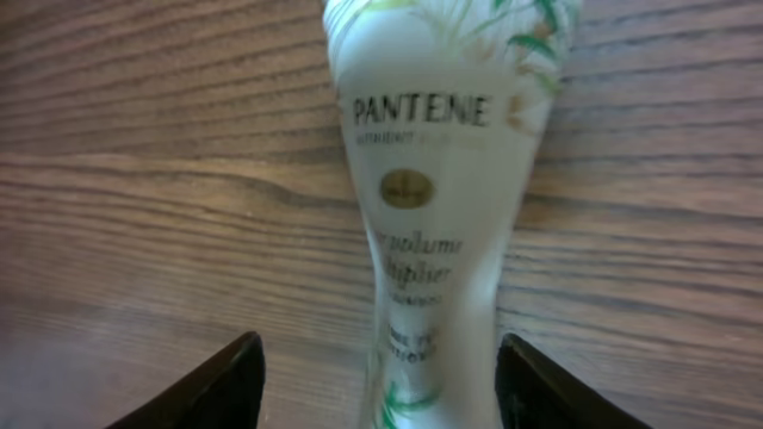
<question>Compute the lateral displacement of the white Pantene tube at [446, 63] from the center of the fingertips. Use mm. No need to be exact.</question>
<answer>Right: 14 mm</answer>
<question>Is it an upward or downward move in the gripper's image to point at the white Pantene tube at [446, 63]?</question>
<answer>Up</answer>
